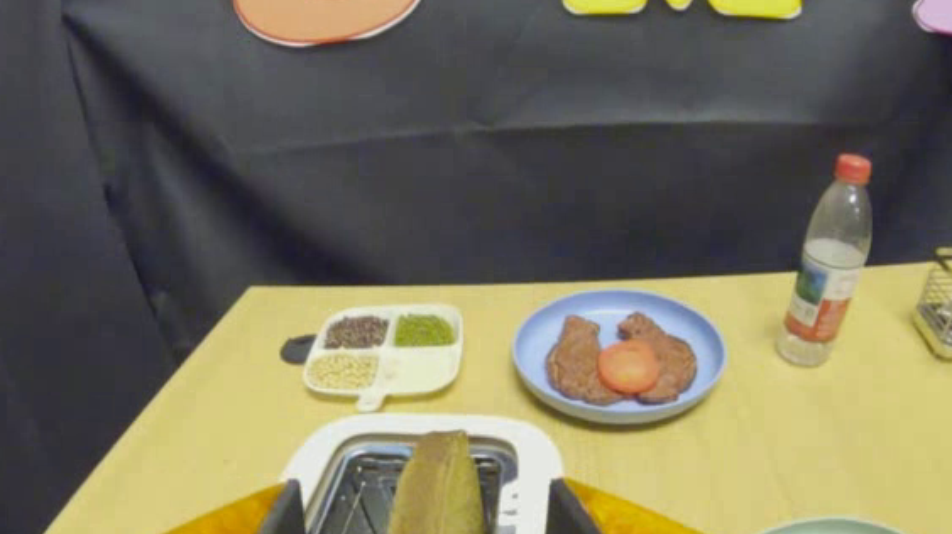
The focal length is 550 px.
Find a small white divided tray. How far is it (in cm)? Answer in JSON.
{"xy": [416, 367], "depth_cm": 54.0}
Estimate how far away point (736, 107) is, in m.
0.661
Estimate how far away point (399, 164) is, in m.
0.762
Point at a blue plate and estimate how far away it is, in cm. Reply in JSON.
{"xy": [604, 305], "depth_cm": 58.8}
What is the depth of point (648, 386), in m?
0.450
